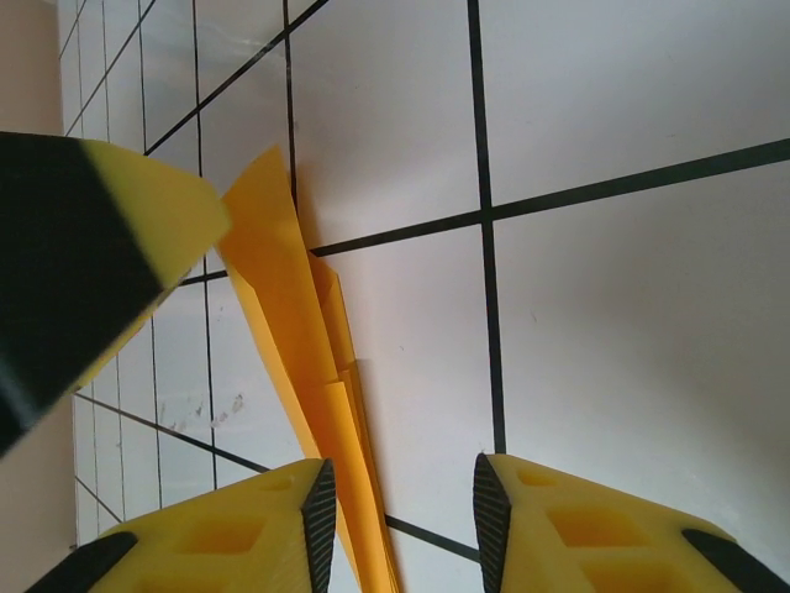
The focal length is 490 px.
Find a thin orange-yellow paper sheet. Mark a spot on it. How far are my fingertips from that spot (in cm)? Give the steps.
Where the fingertips would meet: pixel (405, 481), depth: about 9.3 cm
Thin orange-yellow paper sheet: pixel (289, 293), depth: about 18.8 cm
Forward = object depth - fingertip depth = 18.8 - 9.3 = 9.5 cm
Right of the fingertips: about -4.2 cm
Down from the fingertips: about -3.8 cm
Distance = sqrt(forward^2 + right^2 + down^2) = sqrt(9.5^2 + (-4.2)^2 + (-3.8)^2) = 11.1 cm
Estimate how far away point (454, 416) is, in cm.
15.0
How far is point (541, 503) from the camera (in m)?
0.070
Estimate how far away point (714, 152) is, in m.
0.099
